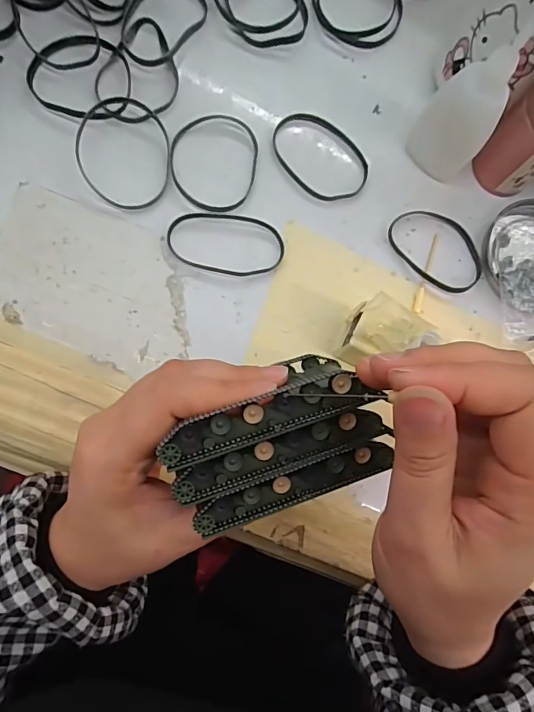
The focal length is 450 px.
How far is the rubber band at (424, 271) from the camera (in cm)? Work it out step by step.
Opposite edges: (400, 214), (473, 287)
Real size ~ 7.1 cm
Apparent size = sqrt((473 - 400)**2 + (287 - 214)**2) = 103 px
Distance from the camera = focal length * real size / apparent size = 450 * 7.1 / 103 = 31.0 cm
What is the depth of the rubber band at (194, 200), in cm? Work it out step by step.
Opposite edges: (213, 113), (213, 214)
Real size ~ 6.4 cm
Apparent size = 214 - 113 = 101 px
Distance from the camera = focal length * real size / apparent size = 450 * 6.4 / 101 = 28.5 cm
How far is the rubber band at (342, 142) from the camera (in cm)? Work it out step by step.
Opposite edges: (280, 119), (357, 195)
Real size ~ 7.2 cm
Apparent size = sqrt((357 - 280)**2 + (195 - 119)**2) = 108 px
Distance from the camera = focal length * real size / apparent size = 450 * 7.2 / 108 = 30.0 cm
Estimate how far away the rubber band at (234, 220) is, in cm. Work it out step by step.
Opposite edges: (165, 237), (285, 252)
Real size ~ 7.7 cm
Apparent size = sqrt((285 - 165)**2 + (252 - 237)**2) = 121 px
Distance from the camera = focal length * real size / apparent size = 450 * 7.7 / 121 = 28.6 cm
